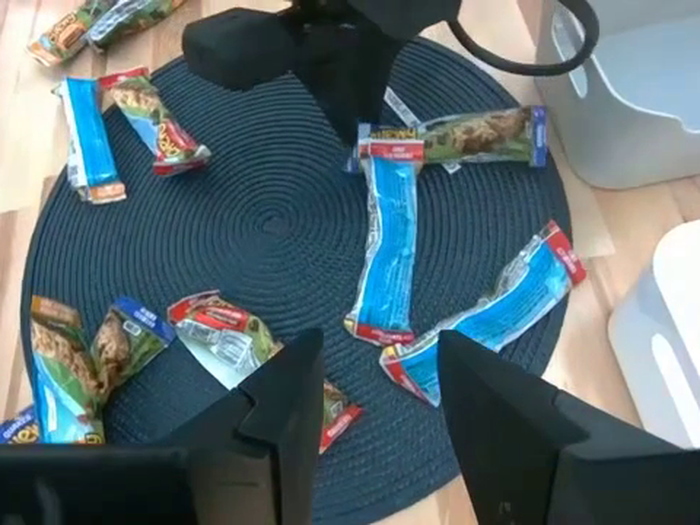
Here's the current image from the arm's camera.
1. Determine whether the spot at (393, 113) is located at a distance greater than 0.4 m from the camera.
Nope.
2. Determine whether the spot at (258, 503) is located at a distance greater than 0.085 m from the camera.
Nope.
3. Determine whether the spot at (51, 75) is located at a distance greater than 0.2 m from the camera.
Yep.
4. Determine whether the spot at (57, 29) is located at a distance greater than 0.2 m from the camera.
Yep.
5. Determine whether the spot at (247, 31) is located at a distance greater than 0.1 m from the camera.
Yep.
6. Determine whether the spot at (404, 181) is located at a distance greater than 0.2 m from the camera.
Yep.
